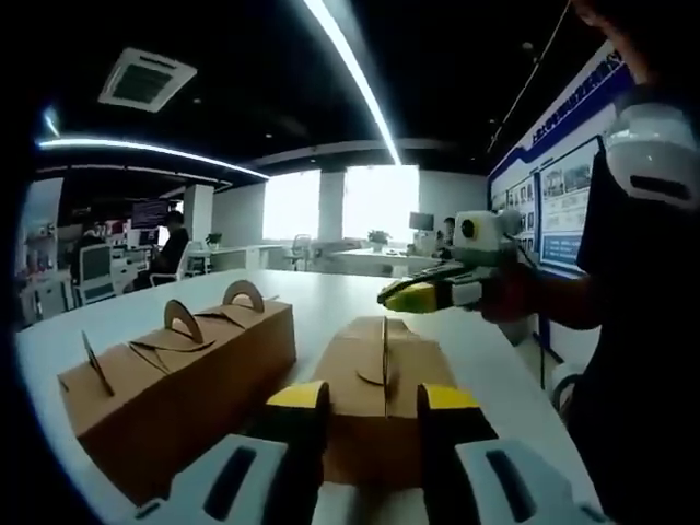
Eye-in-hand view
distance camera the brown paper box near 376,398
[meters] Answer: The estimated depth of the brown paper box near 376,398 from the camera is 0.116 m.
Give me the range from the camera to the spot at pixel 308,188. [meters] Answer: The camera is separated from the spot at pixel 308,188 by 4.900 m.
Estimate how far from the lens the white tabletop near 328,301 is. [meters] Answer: Measured from the camera, the white tabletop near 328,301 is 0.616 m away.
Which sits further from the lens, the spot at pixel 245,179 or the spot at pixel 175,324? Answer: From the camera's viewpoint, the farther of the spot at pixel 175,324 and the spot at pixel 245,179 is the spot at pixel 245,179.
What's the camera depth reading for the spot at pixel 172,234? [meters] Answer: Seen from the camera, the spot at pixel 172,234 lies at a depth of 1.595 m.
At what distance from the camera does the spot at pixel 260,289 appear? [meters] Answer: The spot at pixel 260,289 sits 0.714 m from the camera.
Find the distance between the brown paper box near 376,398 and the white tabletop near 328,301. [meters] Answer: The real-world distance between the brown paper box near 376,398 and the white tabletop near 328,301 is approximately 0.512 m.
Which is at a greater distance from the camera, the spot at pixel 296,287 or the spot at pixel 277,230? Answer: Seen from the camera, of the spot at pixel 296,287 and the spot at pixel 277,230 the further one is the spot at pixel 277,230.
